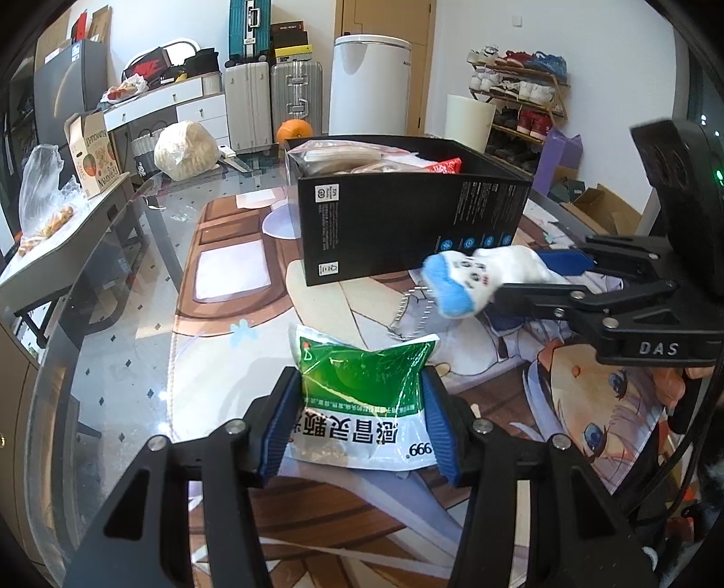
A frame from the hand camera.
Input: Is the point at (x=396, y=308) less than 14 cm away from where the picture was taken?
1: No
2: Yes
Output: 1
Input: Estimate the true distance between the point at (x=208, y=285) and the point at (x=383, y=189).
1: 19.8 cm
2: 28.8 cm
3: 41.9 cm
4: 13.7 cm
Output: 4
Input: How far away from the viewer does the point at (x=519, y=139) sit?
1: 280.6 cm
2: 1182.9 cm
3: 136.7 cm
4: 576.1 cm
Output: 3
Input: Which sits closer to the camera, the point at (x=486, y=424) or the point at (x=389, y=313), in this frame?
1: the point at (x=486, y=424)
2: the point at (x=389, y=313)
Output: 1
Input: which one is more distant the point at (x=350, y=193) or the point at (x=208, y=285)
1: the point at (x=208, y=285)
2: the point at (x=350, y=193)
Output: 1
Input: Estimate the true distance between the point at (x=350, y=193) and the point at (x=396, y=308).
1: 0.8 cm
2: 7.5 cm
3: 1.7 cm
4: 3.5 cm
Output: 2
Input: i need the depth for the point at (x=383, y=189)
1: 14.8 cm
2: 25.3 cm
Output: 1
